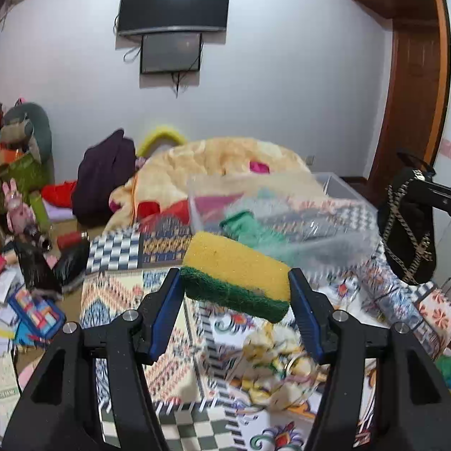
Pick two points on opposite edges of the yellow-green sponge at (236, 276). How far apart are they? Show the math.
Physical size: about 3.5 cm
Endpoints: (228, 307), (246, 246)
Size in the image = sqrt((246 - 228)^2 + (307 - 246)^2) = 64 px
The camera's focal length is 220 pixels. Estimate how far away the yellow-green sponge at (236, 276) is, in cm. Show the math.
Depth = focal length * physical size / size in the image = 220 * 3.5 / 64 = 12.0 cm
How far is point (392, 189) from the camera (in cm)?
16.7
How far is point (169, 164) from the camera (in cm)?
79.3
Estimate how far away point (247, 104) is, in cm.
148.7
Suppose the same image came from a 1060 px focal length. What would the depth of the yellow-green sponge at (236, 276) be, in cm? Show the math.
Depth = focal length * physical size / size in the image = 1060 * 3.5 / 64 = 58.0 cm
